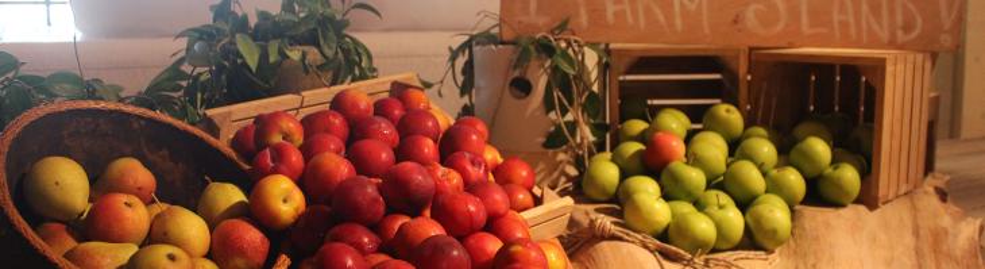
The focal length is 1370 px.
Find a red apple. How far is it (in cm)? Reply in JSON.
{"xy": [118, 219], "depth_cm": 158.4}
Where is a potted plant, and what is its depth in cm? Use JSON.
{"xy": [535, 95], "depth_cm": 216.9}
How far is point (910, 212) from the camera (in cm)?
212.2
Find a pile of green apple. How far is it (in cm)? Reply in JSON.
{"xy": [717, 180], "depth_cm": 214.6}
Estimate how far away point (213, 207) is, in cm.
167.2
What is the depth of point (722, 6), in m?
2.23
